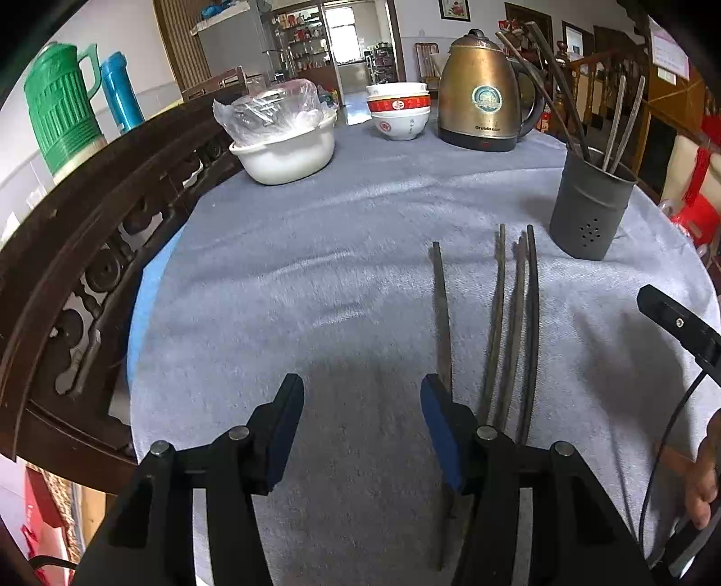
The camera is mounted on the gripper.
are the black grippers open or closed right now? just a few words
both are open

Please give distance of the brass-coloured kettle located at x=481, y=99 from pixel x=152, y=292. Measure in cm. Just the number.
55.6

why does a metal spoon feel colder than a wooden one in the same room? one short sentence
metal conducts heat away from your hand faster than wood does.

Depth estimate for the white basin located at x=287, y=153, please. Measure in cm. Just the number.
34.2

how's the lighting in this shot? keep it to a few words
bright indoor light, soft shadows

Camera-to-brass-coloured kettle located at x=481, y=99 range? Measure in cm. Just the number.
31.7

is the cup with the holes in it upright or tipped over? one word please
upright

